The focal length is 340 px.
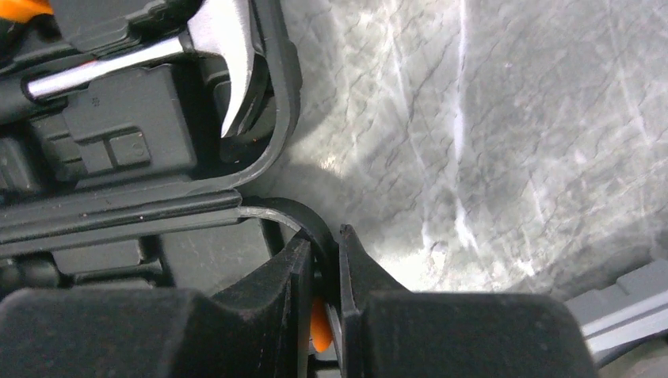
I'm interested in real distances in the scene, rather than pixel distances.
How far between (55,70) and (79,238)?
2.72 inches

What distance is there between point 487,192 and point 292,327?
97 mm

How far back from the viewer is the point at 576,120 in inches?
4.89

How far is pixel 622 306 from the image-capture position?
122 millimetres

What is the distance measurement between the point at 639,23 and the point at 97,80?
0.19 m

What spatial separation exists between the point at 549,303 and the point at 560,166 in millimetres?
120

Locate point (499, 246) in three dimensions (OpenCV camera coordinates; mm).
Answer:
(70, 25, 144)

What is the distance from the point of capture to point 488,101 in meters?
0.13

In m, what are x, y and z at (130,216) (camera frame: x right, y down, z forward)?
(-0.083, 0.011, 0.141)

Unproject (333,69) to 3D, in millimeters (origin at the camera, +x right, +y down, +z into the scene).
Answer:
(0, -48, 136)

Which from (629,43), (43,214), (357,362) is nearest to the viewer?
(357,362)

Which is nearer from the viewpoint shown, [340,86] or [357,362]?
[357,362]

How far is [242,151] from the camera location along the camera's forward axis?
14.0cm

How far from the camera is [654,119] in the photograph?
119mm

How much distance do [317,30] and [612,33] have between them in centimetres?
10.4

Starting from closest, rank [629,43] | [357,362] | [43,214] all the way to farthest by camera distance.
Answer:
[357,362]
[629,43]
[43,214]

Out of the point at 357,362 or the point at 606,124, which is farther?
the point at 606,124

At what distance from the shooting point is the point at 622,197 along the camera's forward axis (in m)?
0.13

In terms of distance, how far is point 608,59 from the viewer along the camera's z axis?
4.59 inches

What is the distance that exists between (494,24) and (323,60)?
64 millimetres

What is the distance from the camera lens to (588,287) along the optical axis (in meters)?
0.14

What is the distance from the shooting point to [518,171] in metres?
0.13

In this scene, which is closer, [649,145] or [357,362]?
[357,362]
